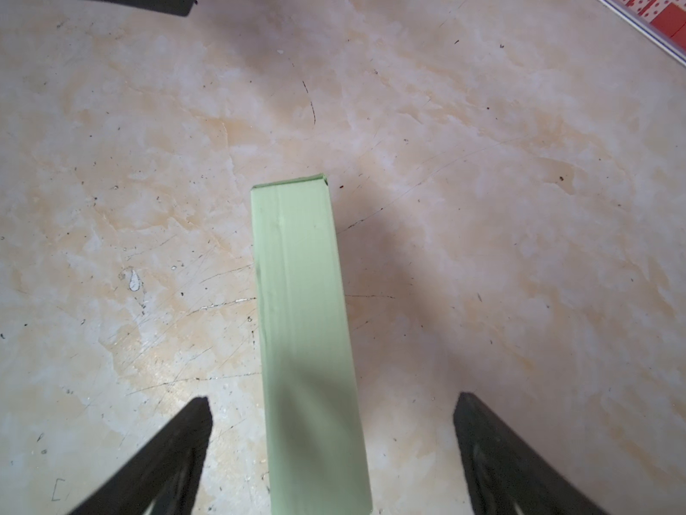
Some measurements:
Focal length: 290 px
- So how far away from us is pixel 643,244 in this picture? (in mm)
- 271 millimeters.
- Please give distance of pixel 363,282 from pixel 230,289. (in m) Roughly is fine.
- Best guess: 0.11 meters.
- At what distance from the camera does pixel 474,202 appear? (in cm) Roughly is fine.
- Somewhere near 27 centimeters.
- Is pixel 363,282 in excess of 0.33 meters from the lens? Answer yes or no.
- No.
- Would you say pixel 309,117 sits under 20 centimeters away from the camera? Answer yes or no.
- No.
